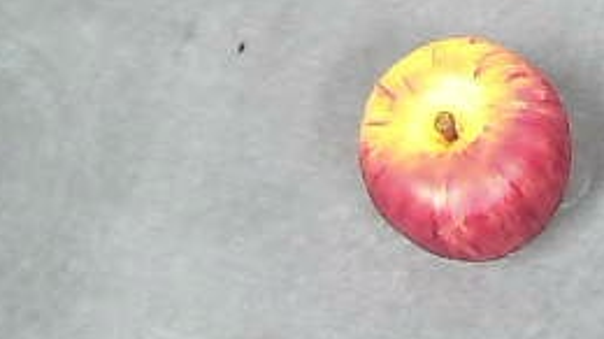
The red apple at 470,149 width in centimetres? ~6.9 centimetres
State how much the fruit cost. The photo doesn't show a price, so I can't tell how much the fruit cost.
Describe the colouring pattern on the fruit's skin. The skin is yellow around the stem, blending into red with streaks.
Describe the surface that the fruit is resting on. A plain grey surface.
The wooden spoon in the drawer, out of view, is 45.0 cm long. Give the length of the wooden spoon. 45.0 cm
